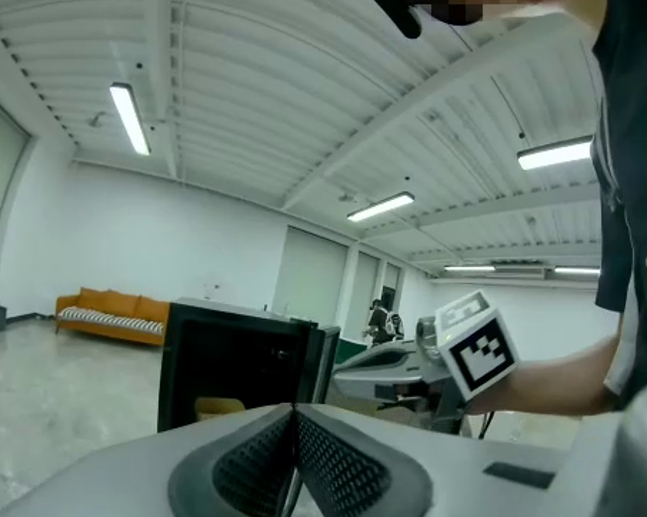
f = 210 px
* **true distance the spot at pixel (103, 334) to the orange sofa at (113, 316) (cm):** 36
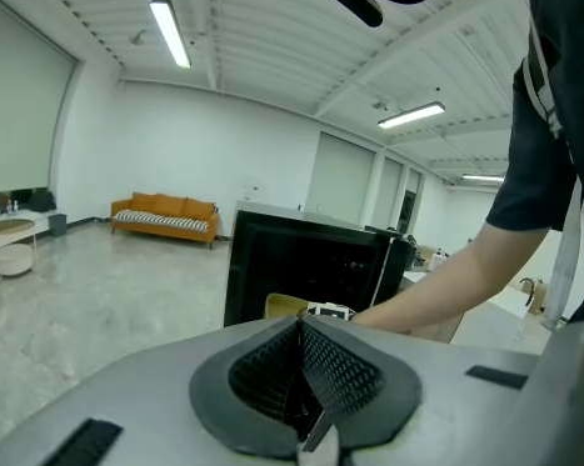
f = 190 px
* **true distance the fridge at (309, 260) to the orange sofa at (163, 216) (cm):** 329
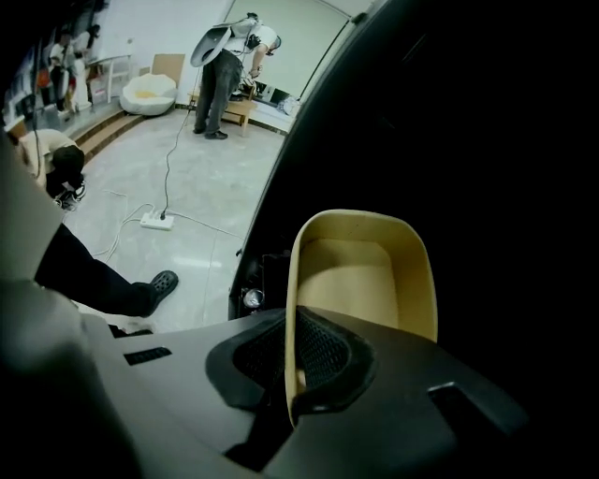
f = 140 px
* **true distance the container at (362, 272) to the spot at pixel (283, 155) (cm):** 14
